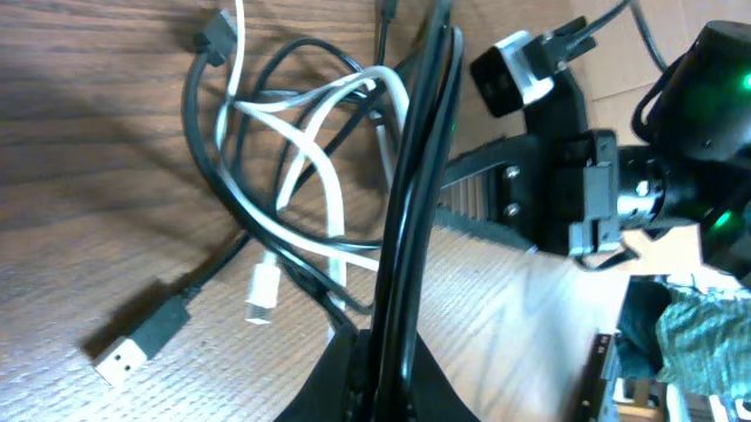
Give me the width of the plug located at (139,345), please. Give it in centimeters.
1.4 cm
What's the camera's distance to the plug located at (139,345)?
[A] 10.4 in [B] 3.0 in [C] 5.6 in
[C] 5.6 in
